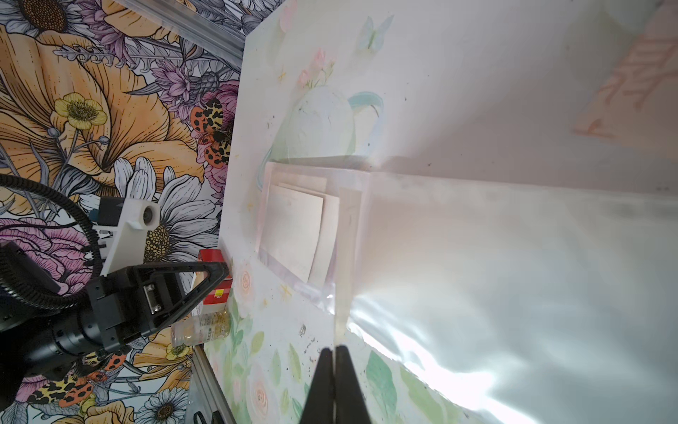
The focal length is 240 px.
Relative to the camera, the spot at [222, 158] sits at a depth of 62 cm.
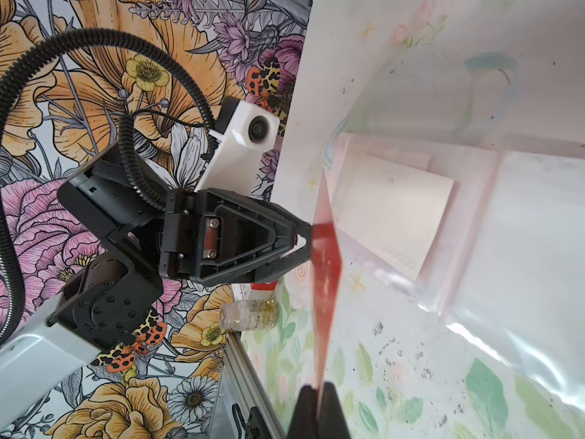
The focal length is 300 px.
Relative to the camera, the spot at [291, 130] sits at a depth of 59 cm.
